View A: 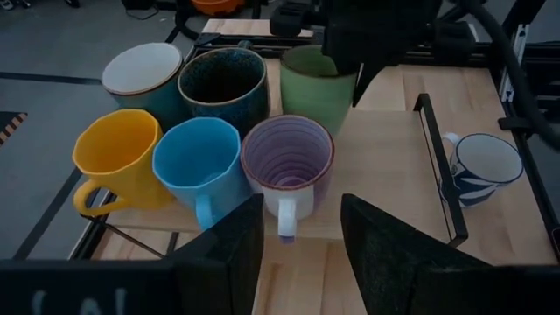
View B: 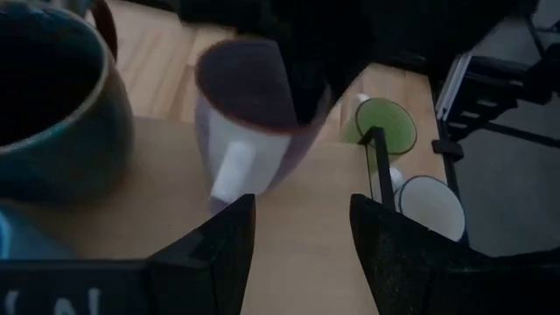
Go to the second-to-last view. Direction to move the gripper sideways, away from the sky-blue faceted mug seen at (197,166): right.
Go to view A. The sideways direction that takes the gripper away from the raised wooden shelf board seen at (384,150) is left.
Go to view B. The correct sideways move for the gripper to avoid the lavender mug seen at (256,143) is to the right.
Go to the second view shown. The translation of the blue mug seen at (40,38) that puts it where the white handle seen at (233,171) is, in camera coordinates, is 11.6 cm right, 7.7 cm down and 1.1 cm back.
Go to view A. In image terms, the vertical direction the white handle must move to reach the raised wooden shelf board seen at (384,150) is up.
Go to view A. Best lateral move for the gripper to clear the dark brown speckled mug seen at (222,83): right.
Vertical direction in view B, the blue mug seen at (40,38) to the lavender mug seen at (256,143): down.
